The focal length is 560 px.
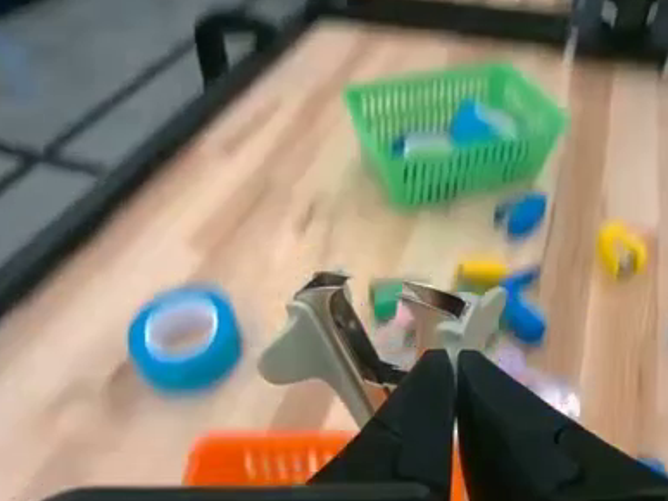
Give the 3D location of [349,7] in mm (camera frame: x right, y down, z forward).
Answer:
(22, -297, 701)

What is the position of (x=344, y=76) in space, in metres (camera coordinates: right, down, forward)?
(0.013, -0.182, 0.601)

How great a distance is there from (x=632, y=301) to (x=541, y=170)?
13.8cm

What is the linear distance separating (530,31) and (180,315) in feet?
1.673

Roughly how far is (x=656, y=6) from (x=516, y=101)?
25.1 centimetres

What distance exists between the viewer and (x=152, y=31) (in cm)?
286.6

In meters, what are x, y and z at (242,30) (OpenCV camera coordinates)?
(-0.096, -0.238, 0.633)

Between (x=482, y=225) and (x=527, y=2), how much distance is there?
445 millimetres

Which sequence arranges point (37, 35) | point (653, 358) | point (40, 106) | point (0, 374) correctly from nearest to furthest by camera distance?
1. point (653, 358)
2. point (0, 374)
3. point (40, 106)
4. point (37, 35)

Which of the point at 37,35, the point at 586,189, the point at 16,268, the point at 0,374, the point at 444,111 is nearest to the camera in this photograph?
the point at 0,374

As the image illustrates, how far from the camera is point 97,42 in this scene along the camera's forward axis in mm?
2818

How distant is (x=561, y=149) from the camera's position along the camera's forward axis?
1.561 ft

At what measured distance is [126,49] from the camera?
9.022 ft

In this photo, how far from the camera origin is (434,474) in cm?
5.9

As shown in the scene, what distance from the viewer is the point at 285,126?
535 millimetres

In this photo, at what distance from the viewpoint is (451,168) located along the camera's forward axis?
414mm

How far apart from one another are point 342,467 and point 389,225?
36.4cm

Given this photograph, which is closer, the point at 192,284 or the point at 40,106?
the point at 192,284

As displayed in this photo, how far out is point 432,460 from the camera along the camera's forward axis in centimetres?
6.2

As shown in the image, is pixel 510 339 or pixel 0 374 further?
pixel 0 374

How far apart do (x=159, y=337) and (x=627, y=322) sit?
28.6 cm

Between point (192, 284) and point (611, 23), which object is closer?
point (192, 284)

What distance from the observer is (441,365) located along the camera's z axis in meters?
0.095
